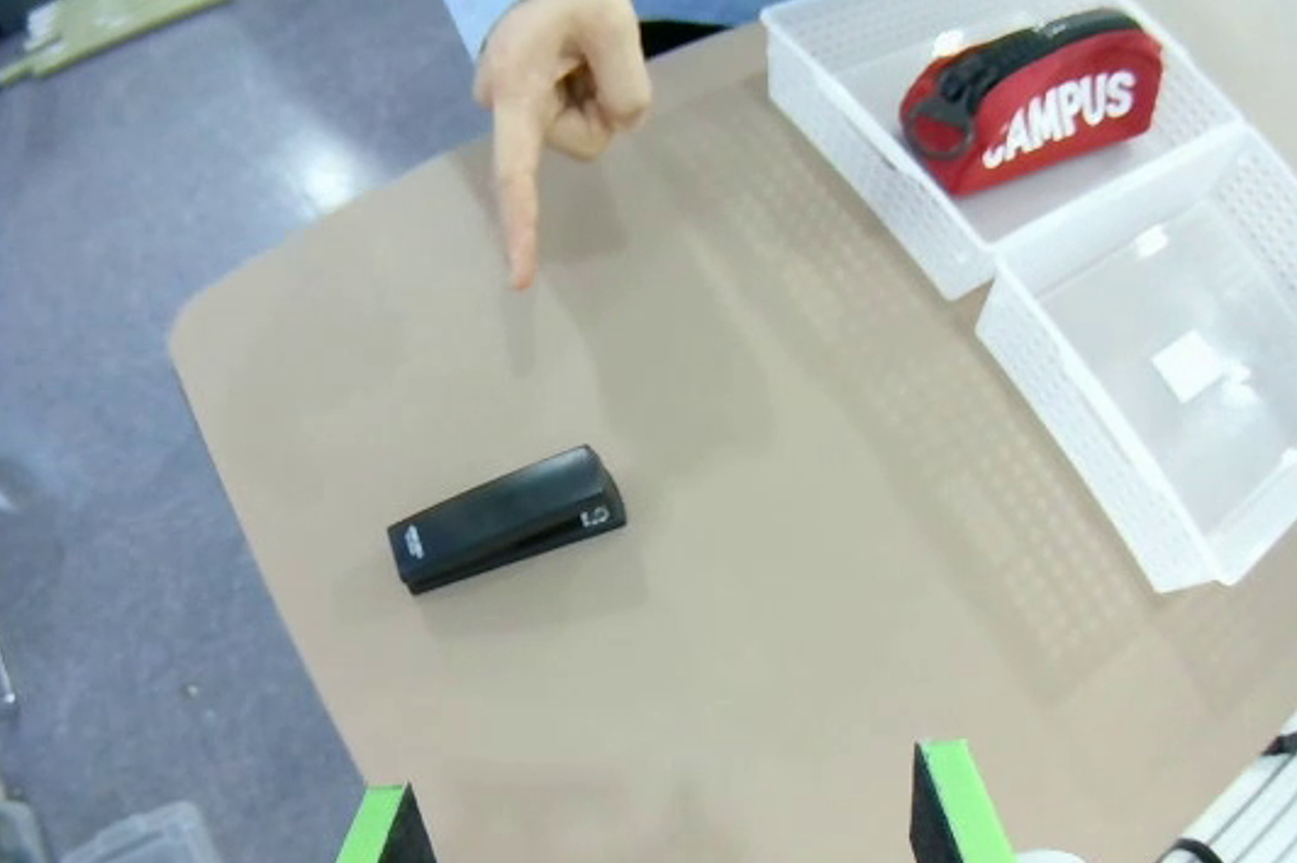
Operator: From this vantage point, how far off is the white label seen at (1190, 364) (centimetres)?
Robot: 47.9
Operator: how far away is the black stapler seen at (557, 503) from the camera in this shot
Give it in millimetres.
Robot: 420
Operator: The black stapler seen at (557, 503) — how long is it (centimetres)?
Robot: 11.4
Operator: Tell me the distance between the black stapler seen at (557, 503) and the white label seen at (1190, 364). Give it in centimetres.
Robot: 42.0
